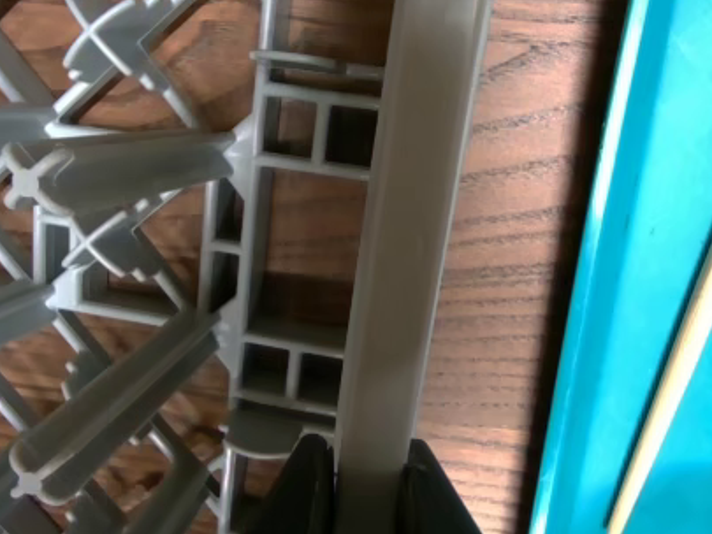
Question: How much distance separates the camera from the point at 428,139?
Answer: ~69 mm

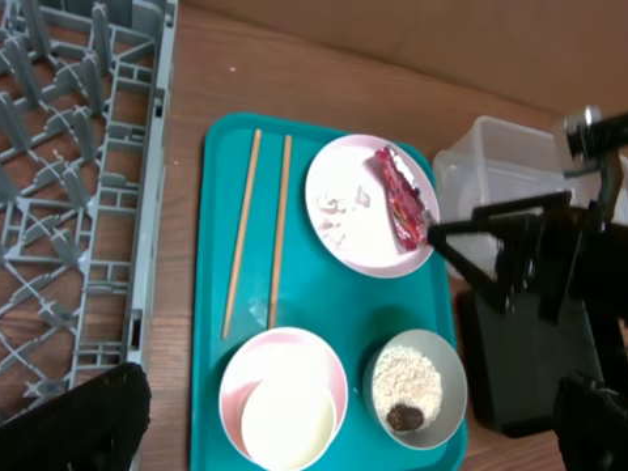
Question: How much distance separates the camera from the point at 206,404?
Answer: ~400 mm

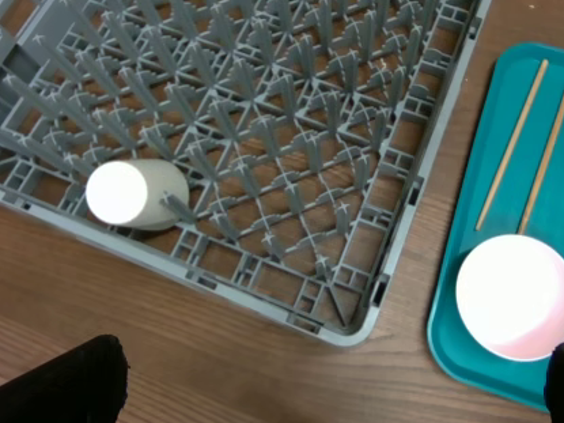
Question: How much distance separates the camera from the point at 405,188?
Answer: ~439 mm

